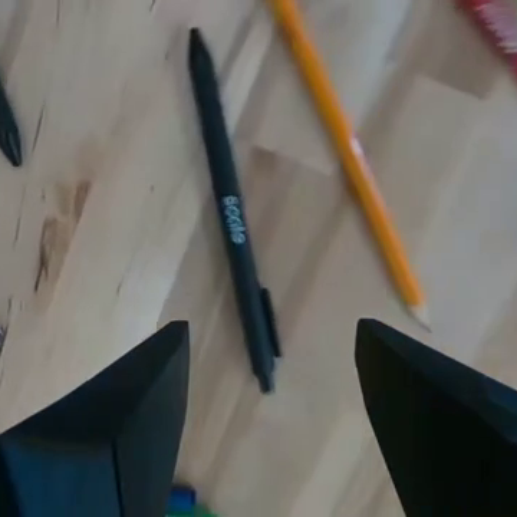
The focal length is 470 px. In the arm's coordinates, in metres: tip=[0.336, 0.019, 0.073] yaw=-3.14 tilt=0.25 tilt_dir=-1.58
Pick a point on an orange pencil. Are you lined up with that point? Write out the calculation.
Orange pencil: pixel (348, 151)
Where the gripper would land: (260, 283)
Offset right in the image ≈ 0.034 m
Offset up in the image ≈ 0.053 m
Image right, in the arm's axes = (cos(yaw), sin(yaw)) = (cos(-3.14), sin(-3.14)) = (-1.000, -0.002)
Image up, in the arm's axes = (-sin(yaw), cos(yaw)) = (0.002, -1.000)
Move = offset right × image right + offset up × image up = 0.034 × (-1.000, -0.002) + 0.053 × (0.002, -1.000) = (-0.034, -0.053) m
Goal = tip + move = (0.336, 0.019) + (-0.034, -0.053) = (0.302, -0.034) m
Length of the move = √((-0.034)² + (-0.053)²) = 0.063 m
Lined up (within 0.02 m)? 0.063 ≥ 0.02, so no
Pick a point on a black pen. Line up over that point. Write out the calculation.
Black pen: pixel (233, 216)
Where the gripper would land: (260, 283)
Offset right in the image ≈ -0.011 m
Offset up in the image ≈ 0.027 m
Image right, in the arm's axes = (cos(yaw), sin(yaw)) = (cos(-3.14), sin(-3.14)) = (-1.000, -0.002)
Image up, in the arm's axes = (-sin(yaw), cos(yaw)) = (0.002, -1.000)
Move = offset right × image right + offset up × image up = -0.011 × (-1.000, -0.002) + 0.027 × (0.002, -1.000) = (0.011, -0.027) m
Goal = tip + move = (0.336, 0.019) + (0.011, -0.027) = (0.347, -0.008) m
Length of the move = √(0.011² + (-0.027)²) = 0.029 m
Already lined up (within 0.02 m)? 0.029 ≥ 0.02, so no
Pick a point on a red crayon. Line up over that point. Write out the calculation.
Red crayon: pixel (506, 50)
Where the gripper would land: (260, 283)
Offset right in the image ≈ 0.096 m
Offset up in the image ≈ 0.092 m
Image right, in the arm's axes = (cos(yaw), sin(yaw)) = (cos(-3.14), sin(-3.14)) = (-1.000, -0.002)
Image up, in the arm's axes = (-sin(yaw), cos(yaw)) = (0.002, -1.000)
Move = offset right × image right + offset up × image up = 0.096 × (-1.000, -0.002) + 0.092 × (0.002, -1.000) = (-0.096, -0.092) m
Goal = tip + move = (0.336, 0.019) + (-0.096, -0.092) = (0.240, -0.073) m
Length of the move = √((-0.096)² + (-0.092)²) = 0.133 m
Already lined up (within 0.02 m)? 0.133 ≥ 0.02, so no
